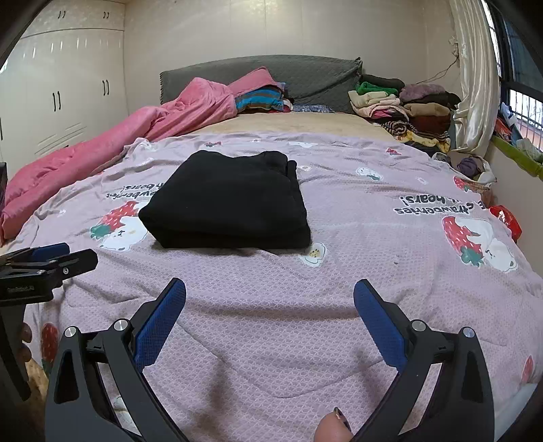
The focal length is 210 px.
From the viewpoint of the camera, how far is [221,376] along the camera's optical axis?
0.118 meters

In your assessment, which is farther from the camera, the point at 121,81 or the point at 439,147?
the point at 121,81

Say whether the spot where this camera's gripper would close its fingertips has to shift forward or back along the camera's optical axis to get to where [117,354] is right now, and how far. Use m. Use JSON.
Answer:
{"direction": "back", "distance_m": 0.084}

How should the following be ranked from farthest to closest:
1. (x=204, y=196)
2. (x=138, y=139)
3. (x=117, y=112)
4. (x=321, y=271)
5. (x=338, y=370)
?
(x=117, y=112), (x=138, y=139), (x=204, y=196), (x=321, y=271), (x=338, y=370)

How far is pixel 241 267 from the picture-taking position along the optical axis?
0.674 feet

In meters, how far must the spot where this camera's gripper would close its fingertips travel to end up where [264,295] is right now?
0.054

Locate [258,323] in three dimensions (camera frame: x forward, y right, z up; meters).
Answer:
(0.153, -0.009, -0.080)

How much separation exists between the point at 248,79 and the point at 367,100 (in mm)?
1055

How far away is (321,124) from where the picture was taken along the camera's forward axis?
105.7 cm

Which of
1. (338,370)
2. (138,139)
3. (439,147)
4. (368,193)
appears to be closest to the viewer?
(338,370)

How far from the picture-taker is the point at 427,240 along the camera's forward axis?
8.76 inches

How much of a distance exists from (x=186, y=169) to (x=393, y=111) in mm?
1649

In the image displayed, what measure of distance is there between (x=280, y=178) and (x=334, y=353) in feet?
0.651

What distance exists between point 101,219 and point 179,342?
0.310 meters

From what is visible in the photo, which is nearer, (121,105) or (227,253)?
(227,253)

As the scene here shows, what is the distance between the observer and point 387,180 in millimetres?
395

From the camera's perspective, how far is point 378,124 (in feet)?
4.383

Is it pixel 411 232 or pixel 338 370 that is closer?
pixel 338 370

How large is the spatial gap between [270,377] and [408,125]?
5.969 feet

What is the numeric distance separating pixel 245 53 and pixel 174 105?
1.147 meters

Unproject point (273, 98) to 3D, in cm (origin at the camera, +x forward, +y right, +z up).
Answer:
(151.1, 3.3, 103.5)

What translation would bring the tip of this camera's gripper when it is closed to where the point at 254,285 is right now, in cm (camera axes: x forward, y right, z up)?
(5.7, -1.6, -2.1)

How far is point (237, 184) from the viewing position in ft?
0.790

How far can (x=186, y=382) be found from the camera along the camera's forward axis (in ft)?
0.361

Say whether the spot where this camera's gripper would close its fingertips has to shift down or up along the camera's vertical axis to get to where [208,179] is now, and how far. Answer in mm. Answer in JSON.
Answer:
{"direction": "up", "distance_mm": 91}

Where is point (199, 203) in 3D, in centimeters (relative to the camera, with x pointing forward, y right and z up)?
(21.7, -7.6, 2.1)

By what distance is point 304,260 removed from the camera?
8.28 inches
